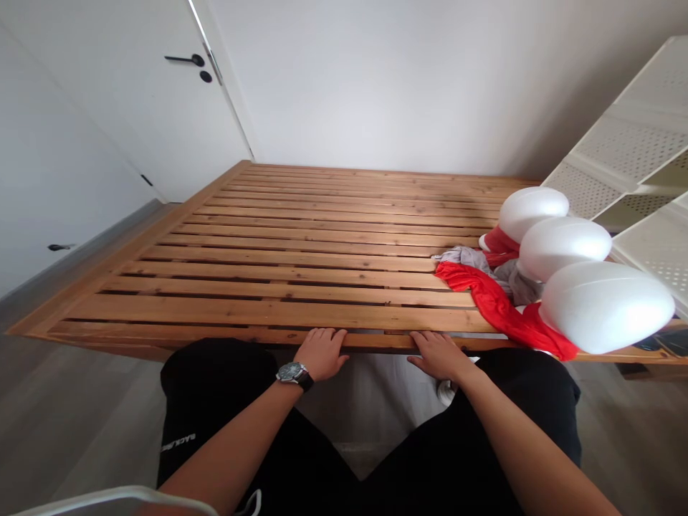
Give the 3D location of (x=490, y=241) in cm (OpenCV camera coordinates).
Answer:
(51.9, -7.8, 73.3)

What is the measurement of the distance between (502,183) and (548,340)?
122.5 centimetres

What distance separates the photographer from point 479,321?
0.553 meters

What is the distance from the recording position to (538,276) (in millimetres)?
545

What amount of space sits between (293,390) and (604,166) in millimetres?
1363

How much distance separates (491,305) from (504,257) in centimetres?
23.9

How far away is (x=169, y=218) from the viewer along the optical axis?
974 mm

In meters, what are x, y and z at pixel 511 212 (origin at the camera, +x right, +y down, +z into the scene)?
(0.517, -0.186, 0.637)

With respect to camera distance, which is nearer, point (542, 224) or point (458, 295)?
point (542, 224)

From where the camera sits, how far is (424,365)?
0.435 metres

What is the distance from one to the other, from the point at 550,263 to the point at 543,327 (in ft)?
0.689

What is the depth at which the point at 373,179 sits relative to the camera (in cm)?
121.7

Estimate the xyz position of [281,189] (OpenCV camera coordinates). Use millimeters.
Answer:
(-304, -451, 1141)

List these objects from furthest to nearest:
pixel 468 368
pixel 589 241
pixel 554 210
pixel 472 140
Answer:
pixel 472 140, pixel 554 210, pixel 589 241, pixel 468 368

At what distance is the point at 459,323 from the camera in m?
0.553

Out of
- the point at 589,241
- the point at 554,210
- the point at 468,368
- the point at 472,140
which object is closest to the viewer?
the point at 468,368

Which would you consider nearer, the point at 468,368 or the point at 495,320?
the point at 468,368

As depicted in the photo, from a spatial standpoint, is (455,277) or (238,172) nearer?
(455,277)

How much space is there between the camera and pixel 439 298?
0.617 metres

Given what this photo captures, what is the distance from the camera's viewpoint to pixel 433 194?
1.093 metres

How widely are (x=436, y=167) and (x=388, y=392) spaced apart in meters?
1.561

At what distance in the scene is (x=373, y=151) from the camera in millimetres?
1337

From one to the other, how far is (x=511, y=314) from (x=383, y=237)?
1.664 feet
